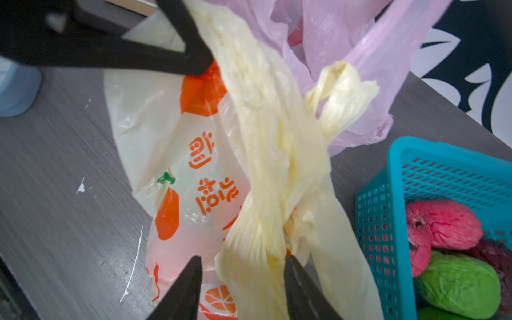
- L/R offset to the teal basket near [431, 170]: 21.2 cm to the right
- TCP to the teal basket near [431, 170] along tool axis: 12.3 cm
